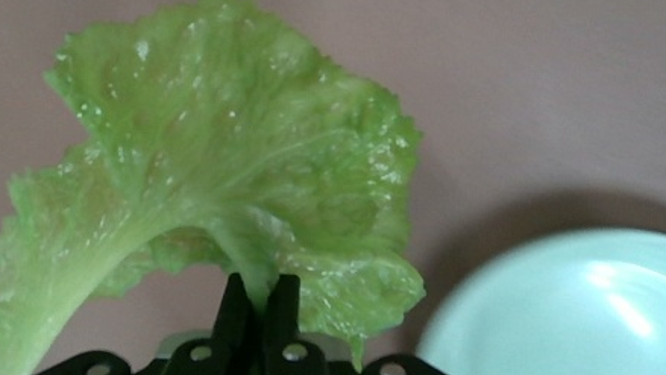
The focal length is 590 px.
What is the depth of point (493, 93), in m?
0.304
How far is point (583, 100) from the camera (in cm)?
29.9
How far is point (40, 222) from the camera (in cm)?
16.7
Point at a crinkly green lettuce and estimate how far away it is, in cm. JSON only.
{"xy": [213, 178], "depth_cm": 15.3}
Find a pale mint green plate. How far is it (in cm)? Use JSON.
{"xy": [598, 352], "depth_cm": 32.6}
